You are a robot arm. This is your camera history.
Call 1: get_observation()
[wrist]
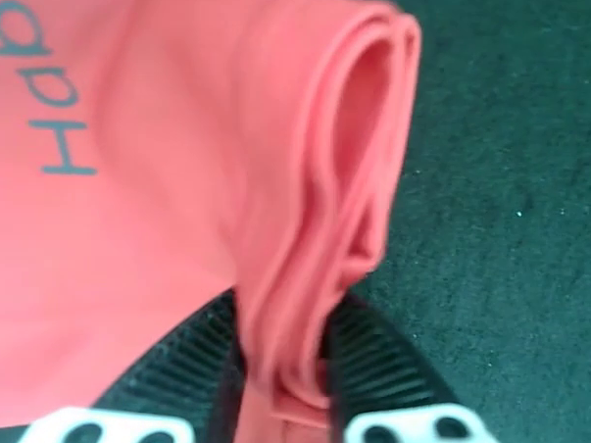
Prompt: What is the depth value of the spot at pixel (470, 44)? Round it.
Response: 14 centimetres

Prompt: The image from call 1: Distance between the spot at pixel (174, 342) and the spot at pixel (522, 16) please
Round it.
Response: 13 centimetres

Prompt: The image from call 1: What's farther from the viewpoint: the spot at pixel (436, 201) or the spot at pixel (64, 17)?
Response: the spot at pixel (436, 201)

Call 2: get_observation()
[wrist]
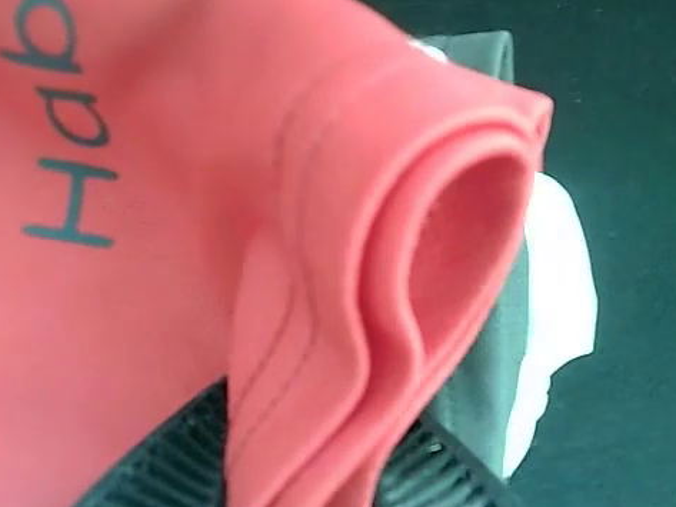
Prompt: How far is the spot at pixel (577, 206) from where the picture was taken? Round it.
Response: 25 centimetres

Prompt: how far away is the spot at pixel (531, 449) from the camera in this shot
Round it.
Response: 24 centimetres

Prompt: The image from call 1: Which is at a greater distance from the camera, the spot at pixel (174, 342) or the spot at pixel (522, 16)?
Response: the spot at pixel (522, 16)

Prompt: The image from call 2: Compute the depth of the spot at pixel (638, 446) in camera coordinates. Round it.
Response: 25 centimetres

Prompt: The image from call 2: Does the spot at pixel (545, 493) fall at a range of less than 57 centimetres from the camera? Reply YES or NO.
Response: YES

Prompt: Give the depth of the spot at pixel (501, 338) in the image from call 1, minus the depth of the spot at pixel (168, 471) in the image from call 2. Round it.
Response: 8 centimetres

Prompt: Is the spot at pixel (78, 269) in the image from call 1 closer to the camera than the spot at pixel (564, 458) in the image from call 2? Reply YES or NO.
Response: YES

